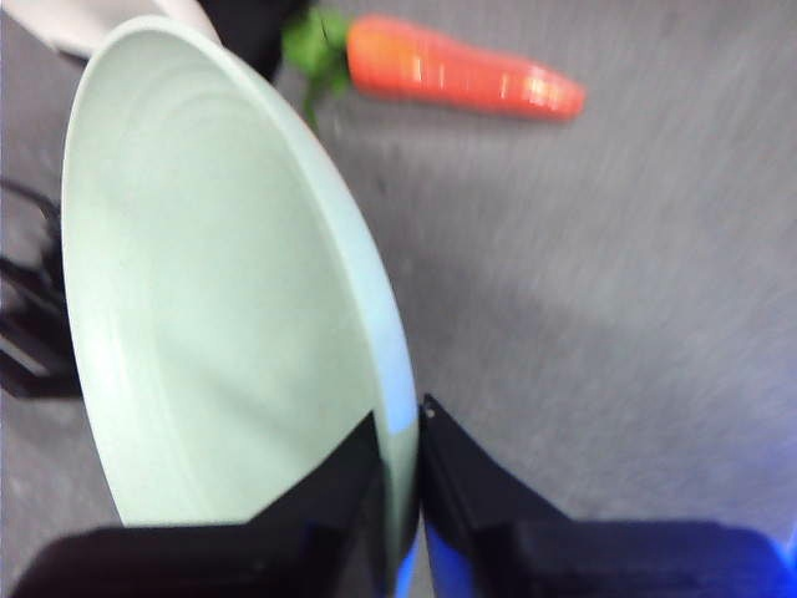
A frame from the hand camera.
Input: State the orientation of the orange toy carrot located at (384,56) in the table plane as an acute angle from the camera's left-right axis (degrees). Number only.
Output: 15
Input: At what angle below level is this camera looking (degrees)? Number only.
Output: 67
